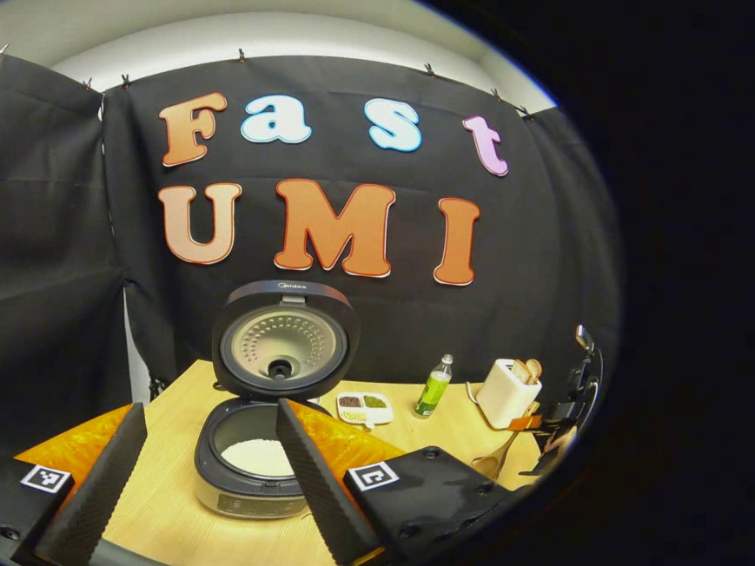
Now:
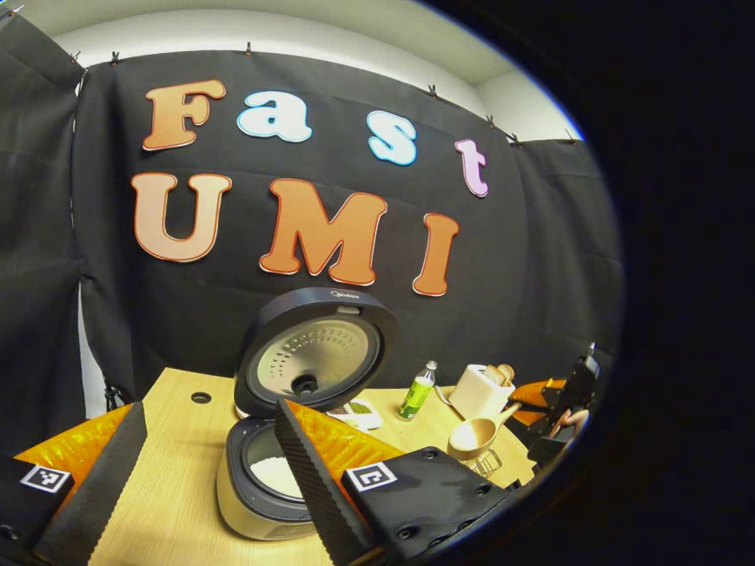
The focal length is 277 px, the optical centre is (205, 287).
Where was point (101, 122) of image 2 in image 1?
[126, 142]
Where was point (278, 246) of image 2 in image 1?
[290, 243]
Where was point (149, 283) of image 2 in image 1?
[182, 284]
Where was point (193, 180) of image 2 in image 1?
[208, 190]
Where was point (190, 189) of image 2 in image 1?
[207, 198]
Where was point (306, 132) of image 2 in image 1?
[305, 131]
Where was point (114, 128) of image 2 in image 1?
[138, 146]
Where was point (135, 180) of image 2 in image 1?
[161, 194]
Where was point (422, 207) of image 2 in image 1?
[435, 193]
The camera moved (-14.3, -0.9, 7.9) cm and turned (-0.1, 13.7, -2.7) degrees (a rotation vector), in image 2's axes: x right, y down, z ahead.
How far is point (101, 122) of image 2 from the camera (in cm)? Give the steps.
In image 1: (126, 142)
Lens distortion: too large to triangulate
Depth ≈ 80.8 cm
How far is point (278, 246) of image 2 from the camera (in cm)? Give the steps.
In image 1: (290, 243)
Lens distortion: too large to triangulate
Depth ≈ 79.1 cm
